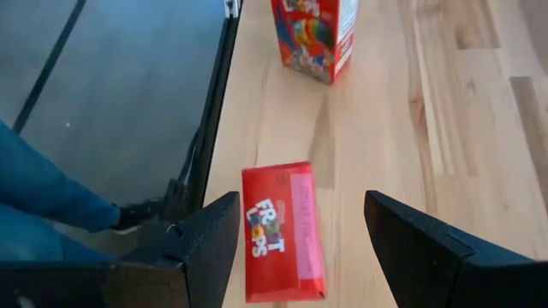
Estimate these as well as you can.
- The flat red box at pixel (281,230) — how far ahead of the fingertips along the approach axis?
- 2.5 cm in the pointing direction.
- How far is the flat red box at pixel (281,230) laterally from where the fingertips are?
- 0.9 cm left, roughly.
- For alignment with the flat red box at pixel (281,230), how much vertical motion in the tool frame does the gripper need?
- Just 3.2 cm down.
